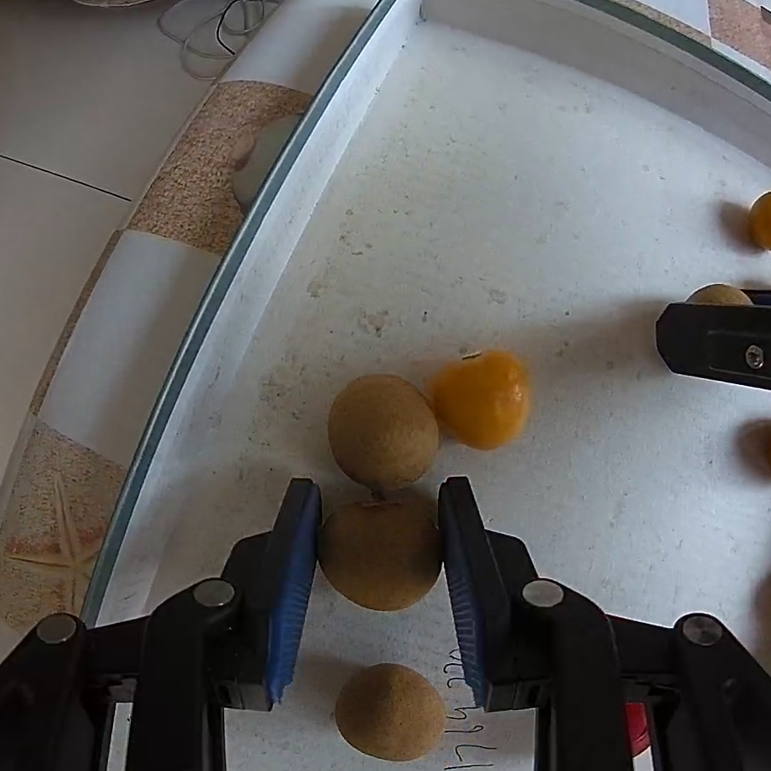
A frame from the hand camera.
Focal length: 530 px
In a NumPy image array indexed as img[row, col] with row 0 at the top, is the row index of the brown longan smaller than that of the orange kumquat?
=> no
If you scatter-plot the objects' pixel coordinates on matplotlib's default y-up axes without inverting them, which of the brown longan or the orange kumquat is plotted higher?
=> the brown longan
